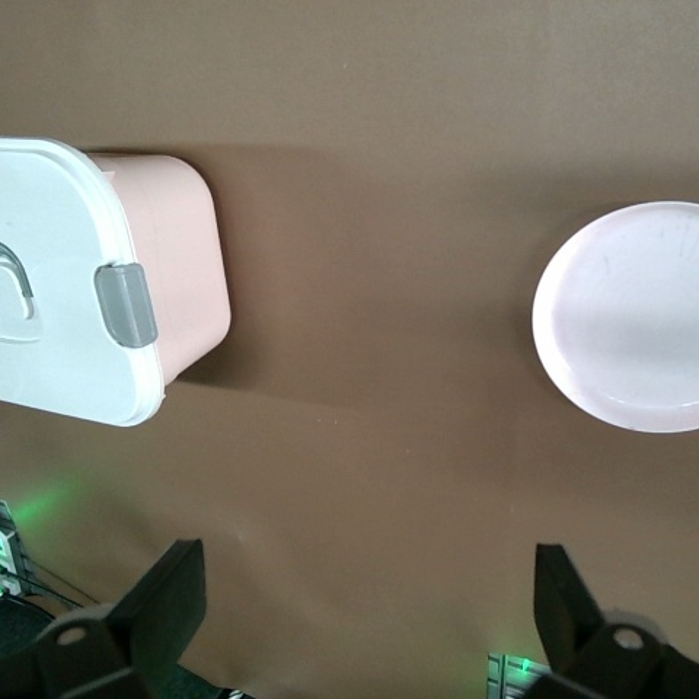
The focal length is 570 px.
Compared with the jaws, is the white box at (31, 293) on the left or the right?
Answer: left
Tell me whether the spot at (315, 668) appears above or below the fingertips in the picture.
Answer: below
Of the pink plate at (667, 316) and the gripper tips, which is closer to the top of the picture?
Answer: the pink plate at (667, 316)
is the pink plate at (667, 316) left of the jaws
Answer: no
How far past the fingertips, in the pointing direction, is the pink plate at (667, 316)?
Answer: approximately 273 millimetres
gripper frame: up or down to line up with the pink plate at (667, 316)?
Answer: up
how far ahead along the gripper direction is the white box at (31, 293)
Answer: approximately 307 millimetres
